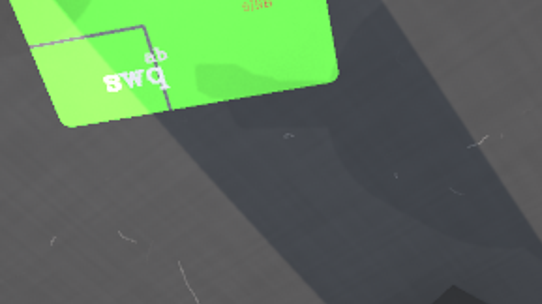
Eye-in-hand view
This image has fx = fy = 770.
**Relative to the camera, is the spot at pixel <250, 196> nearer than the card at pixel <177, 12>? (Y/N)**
N

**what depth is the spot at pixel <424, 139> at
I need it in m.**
0.240 m

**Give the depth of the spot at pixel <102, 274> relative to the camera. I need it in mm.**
273 mm

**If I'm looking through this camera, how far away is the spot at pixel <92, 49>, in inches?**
8.8 in

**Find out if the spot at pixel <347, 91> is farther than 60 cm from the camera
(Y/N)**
N

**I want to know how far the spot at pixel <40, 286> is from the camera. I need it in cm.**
27.6 cm

